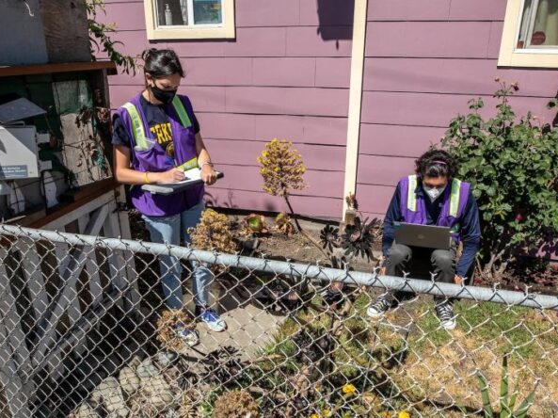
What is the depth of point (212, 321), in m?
3.109
